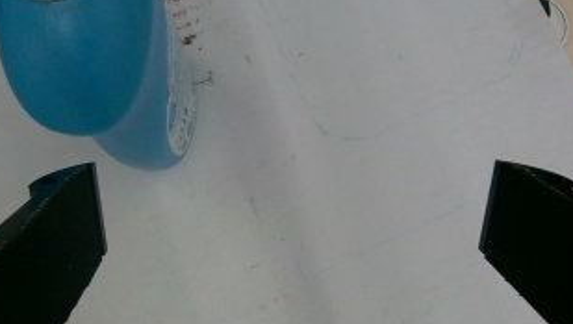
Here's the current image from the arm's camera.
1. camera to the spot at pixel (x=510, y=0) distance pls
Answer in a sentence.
Looking through the camera, the spot at pixel (x=510, y=0) is about 32.2 cm away.
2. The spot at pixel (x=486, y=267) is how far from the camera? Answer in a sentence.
The spot at pixel (x=486, y=267) is at a depth of 29.4 cm.
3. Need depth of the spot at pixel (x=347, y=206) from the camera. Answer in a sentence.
From where the picture was taken, the spot at pixel (x=347, y=206) is about 28.7 cm away.
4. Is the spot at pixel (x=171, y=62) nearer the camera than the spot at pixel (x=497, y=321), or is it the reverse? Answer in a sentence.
Looking at the spot at pixel (x=171, y=62) and the spot at pixel (x=497, y=321), the camera sits closer to the spot at pixel (x=171, y=62).
